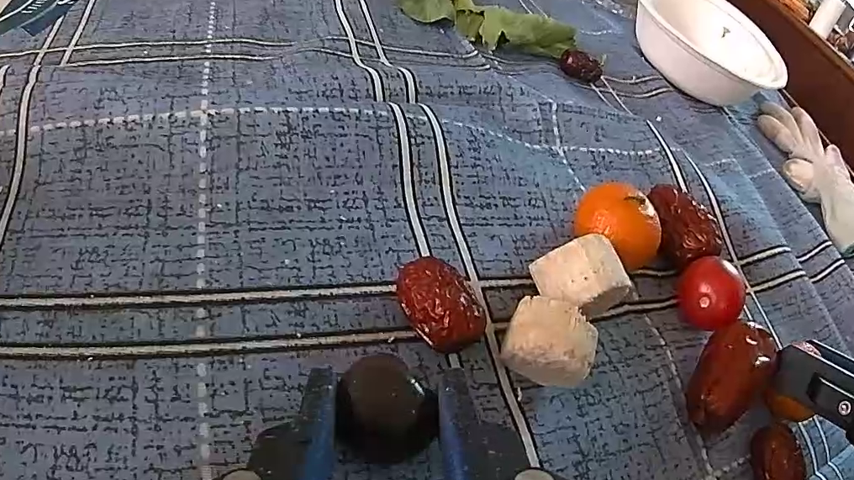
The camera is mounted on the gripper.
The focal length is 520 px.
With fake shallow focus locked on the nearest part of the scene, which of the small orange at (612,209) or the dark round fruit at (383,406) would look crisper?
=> the dark round fruit
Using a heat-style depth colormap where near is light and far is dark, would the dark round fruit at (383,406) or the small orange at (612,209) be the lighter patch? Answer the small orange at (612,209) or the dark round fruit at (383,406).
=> the dark round fruit
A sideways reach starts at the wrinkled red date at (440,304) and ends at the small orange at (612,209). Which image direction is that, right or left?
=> right
